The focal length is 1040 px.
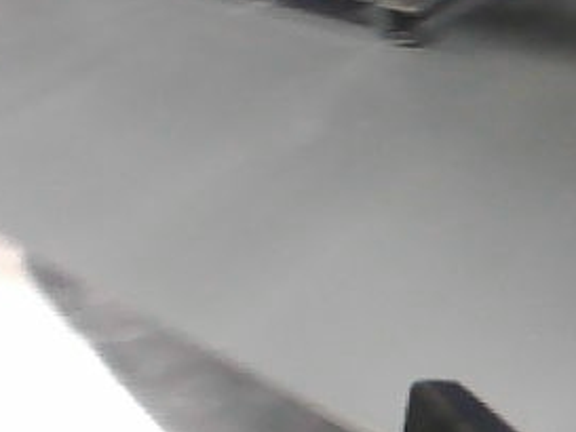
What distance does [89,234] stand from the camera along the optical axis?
1867 mm

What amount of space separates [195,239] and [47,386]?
142.8 centimetres

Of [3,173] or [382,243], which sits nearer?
[382,243]

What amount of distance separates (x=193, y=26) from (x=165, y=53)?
173 mm

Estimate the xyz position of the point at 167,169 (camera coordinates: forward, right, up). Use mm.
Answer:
(2054, -240, 92)

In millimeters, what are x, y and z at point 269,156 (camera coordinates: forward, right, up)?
(2087, -39, 118)

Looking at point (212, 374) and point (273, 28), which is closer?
point (212, 374)

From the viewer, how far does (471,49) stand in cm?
249.7

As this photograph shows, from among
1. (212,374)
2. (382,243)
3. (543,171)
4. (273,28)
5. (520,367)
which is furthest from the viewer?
(273,28)

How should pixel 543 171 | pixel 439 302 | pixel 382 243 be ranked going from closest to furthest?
1. pixel 439 302
2. pixel 382 243
3. pixel 543 171

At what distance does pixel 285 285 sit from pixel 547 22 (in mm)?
1241

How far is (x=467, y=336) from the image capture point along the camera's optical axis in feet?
5.315

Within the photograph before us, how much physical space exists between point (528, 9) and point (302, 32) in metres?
0.571

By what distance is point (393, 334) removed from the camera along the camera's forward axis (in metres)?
1.625

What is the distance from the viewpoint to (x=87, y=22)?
2713 millimetres

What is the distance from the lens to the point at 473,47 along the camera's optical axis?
8.230 ft

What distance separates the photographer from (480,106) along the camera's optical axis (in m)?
2.253

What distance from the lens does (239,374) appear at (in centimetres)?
47.1

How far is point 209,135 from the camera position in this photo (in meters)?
2.170

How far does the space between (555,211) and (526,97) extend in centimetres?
44.7

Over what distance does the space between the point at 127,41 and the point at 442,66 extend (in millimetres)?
779

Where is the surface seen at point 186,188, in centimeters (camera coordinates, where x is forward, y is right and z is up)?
(199.0, -19.5, 5.2)

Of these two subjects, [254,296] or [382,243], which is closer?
[254,296]
